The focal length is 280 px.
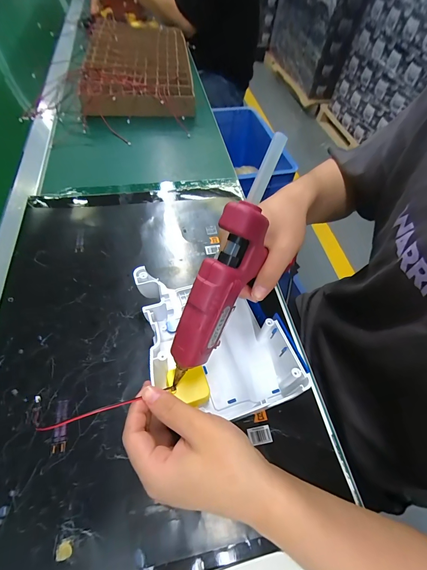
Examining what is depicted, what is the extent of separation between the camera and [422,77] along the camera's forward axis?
4.474 ft

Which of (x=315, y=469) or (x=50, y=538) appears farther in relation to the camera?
(x=315, y=469)

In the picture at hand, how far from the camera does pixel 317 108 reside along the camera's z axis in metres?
2.217

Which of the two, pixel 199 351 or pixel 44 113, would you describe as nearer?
pixel 199 351

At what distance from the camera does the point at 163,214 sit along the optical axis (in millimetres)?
455

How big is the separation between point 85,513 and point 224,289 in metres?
0.230

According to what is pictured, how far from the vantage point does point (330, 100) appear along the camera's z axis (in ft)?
6.870

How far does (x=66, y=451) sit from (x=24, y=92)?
141.7 centimetres

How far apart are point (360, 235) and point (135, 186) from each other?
0.421m

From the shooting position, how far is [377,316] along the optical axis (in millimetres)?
300

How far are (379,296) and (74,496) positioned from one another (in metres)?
0.352

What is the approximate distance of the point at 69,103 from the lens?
24.23 inches

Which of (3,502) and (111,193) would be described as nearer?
(3,502)

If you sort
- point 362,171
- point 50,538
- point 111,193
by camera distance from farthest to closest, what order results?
point 111,193, point 362,171, point 50,538

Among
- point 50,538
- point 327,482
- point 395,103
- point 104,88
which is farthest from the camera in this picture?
point 395,103

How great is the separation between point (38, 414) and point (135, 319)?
137 millimetres

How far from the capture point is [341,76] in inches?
77.85

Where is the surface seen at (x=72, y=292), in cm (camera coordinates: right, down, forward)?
(-18.6, 1.0, 36.3)

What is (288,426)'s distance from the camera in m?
0.290

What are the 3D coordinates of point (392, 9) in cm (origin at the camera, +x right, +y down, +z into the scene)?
(96.9, -148.9, 149.0)

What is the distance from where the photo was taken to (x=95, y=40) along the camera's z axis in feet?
2.305

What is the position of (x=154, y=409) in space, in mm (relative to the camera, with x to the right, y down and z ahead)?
(-48, 101, 224)

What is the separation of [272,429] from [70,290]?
0.300m
